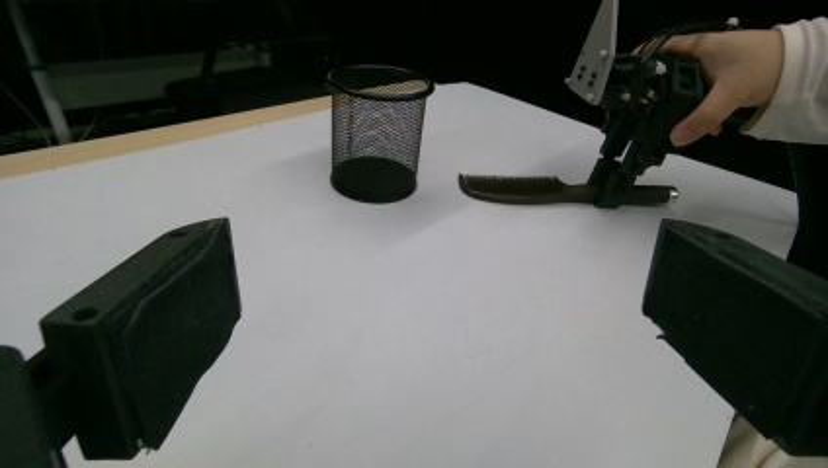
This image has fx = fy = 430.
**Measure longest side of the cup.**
13 centimeters.

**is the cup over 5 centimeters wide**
Yes.

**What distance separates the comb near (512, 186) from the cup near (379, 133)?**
14 centimeters.

